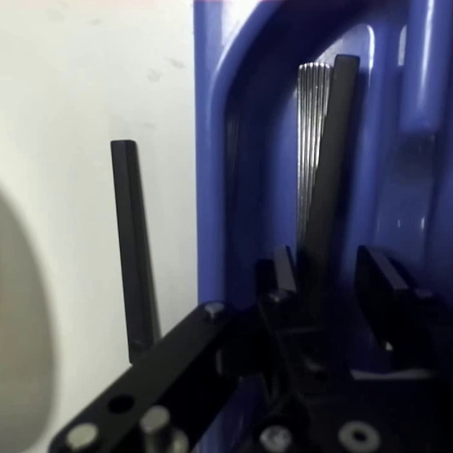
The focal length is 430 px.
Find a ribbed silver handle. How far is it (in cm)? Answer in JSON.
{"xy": [313, 113], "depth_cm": 17.0}
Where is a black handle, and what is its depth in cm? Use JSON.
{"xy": [339, 119], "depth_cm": 16.4}
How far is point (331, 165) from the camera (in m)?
0.168
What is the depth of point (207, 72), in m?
0.142
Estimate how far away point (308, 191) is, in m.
0.176
